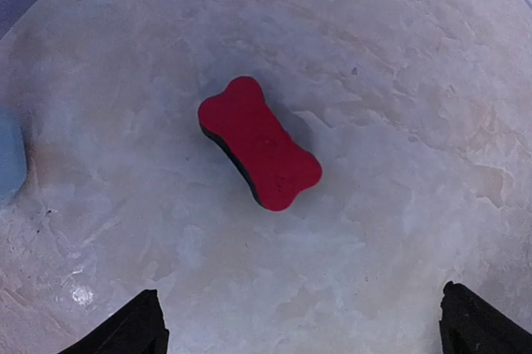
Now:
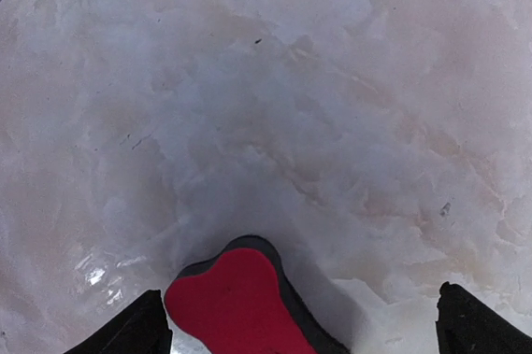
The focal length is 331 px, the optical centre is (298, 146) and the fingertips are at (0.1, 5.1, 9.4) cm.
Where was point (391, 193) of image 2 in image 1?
[319, 61]
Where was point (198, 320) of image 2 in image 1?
[218, 122]
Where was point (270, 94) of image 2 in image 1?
[248, 15]
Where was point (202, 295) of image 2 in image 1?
[220, 105]
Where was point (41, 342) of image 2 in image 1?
[87, 203]
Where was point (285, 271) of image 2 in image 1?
[266, 103]
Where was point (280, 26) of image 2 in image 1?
out of view
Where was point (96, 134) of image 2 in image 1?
[146, 43]
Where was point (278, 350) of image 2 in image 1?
[267, 137]
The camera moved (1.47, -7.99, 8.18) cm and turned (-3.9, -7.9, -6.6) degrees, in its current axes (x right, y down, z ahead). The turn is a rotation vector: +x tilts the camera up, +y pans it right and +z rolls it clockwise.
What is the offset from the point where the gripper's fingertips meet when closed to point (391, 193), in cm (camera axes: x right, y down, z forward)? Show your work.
Same point in image 1: (319, 61)
Lens distortion: small
Without the rotation = (319, 61) rotated by (3.9, 7.9, 6.6) degrees = (378, 40)
Parallax in y = 40 - 193 = -153 px
Pixels from centre = 40 - 146 = -106 px
Depth = (focal length · move down - pixels from centre · move ahead) / parallax = (331 · (-7.99) - (-106) · 8.18) / (-153) = (-2644.69 - (-867.08)) / (-153) = -1777.61 / (-153) = 11.6 cm
Right of the camera ≈ 3.4 cm
Down from the camera ≈ 1.7 cm
Offset = (right, down, depth) - fingertips = (3.4, 1.7, 11.6) - (0.1, 5.1, 9.4) = (3.3, -3.4, 2.2) cm
Between the fingers? no
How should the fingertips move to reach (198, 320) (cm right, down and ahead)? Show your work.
Same point in image 1: (218, 122)
Lens distortion: too large to triangulate
Depth ≈ 8.8 cm
Right of the camera ≈ -3.0 cm
Down from the camera ≈ 5.3 cm
Offset = (right, down, depth) - fingertips = (-3.0, 5.3, 8.8) - (0.1, 5.1, 9.4) = (-3.1, 0.2, -0.6) cm
Between the fingers? maybe
